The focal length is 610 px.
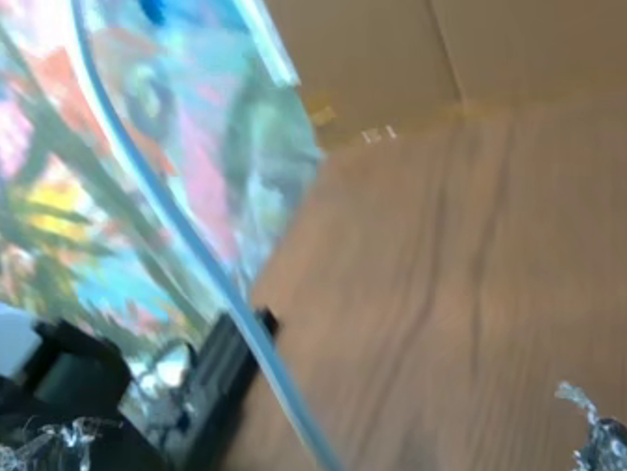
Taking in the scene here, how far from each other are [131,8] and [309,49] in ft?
0.914

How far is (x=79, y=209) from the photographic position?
1.215m

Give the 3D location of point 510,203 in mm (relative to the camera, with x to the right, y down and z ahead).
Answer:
(192, -30, 591)

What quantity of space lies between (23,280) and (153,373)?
1.065 metres

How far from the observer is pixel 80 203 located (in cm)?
120.0

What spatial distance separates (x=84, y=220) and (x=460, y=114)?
0.799 meters

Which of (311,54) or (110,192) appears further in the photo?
(110,192)

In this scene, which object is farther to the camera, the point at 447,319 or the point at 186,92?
the point at 186,92

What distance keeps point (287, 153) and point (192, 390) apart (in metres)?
0.488

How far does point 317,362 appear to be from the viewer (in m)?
0.527

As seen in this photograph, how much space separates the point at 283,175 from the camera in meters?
0.964

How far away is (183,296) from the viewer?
1.256 meters

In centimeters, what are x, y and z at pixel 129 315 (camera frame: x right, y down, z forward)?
(-42.4, 18.6, 138.0)

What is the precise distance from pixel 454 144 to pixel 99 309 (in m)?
0.993

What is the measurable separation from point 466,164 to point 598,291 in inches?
10.49

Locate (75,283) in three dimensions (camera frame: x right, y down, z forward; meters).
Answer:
(-0.548, 0.112, 1.380)

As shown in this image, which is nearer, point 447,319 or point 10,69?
point 447,319

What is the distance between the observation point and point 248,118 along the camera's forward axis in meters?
0.921

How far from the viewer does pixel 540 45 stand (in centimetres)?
70.1

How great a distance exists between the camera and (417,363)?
0.473m

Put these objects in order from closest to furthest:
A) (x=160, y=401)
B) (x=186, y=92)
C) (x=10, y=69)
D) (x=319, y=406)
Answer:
(x=319, y=406), (x=160, y=401), (x=186, y=92), (x=10, y=69)

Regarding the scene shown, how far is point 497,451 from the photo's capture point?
15.02 inches

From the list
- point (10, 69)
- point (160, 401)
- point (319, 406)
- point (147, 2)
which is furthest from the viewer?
point (10, 69)
